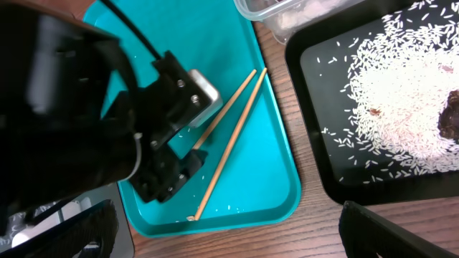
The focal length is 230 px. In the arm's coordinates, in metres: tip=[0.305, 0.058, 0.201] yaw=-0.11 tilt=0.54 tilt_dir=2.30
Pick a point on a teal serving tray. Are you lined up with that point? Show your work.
Teal serving tray: at (199, 29)
Spot straight below the gripper: (297, 145)
Gap right in the picture ≈ -0.139 m
Gap up in the picture ≈ 0.157 m
Picture right, in the arm's axes = (cos(yaw), sin(yaw)) = (cos(-0.11), sin(-0.11)) = (0.994, -0.110)
Picture up, in the arm's axes = (-sin(yaw), cos(yaw)) = (0.110, 0.994)
Move = gap right * picture right + gap up * picture up = -0.139 * (0.994, -0.110) + 0.157 * (0.110, 0.994) = (-0.121, 0.171) m
New position = tip + move = (0.305, 0.058) + (-0.121, 0.171) = (0.184, 0.229) m
Length of the move = sqrt((-0.121)^2 + 0.171^2) = 0.209 m
Lined up (within 0.02 m)? 0.209 >= 0.02, so no
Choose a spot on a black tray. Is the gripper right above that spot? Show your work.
Black tray: at (434, 185)
Spot straight below the gripper: (297, 145)
Gap right in the picture ≈ 0.131 m
Gap up in the picture ≈ -0.029 m
Picture right, in the arm's axes = (cos(yaw), sin(yaw)) = (cos(-0.11), sin(-0.11)) = (0.994, -0.110)
Picture up, in the arm's axes = (-sin(yaw), cos(yaw)) = (0.110, 0.994)
Move = gap right * picture right + gap up * picture up = 0.131 * (0.994, -0.110) + (-0.029) * (0.110, 0.994) = (0.127, -0.043) m
New position = tip + move = (0.305, 0.058) + (0.127, -0.043) = (0.432, 0.015) m
Length of the move = sqrt(0.127^2 + (-0.043)^2) = 0.134 m
Lined up (within 0.02 m)? 0.134 >= 0.02, so no
